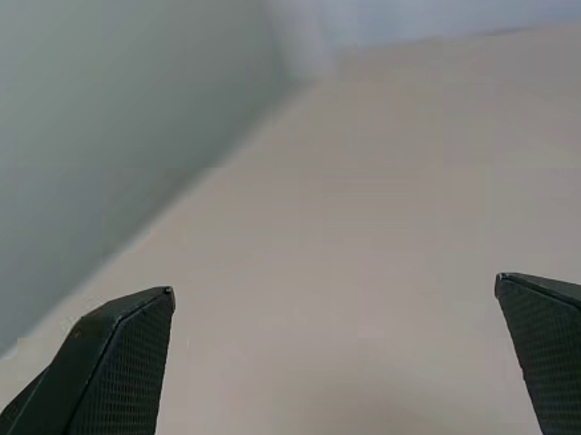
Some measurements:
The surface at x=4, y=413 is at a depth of 61 millimeters.
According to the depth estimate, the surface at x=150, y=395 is 88 millimeters from the camera.
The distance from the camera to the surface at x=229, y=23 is 883 millimeters.
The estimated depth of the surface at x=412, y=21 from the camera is 895 millimeters.
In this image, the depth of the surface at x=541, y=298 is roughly 87 millimeters.
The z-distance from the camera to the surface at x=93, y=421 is 64 millimeters.
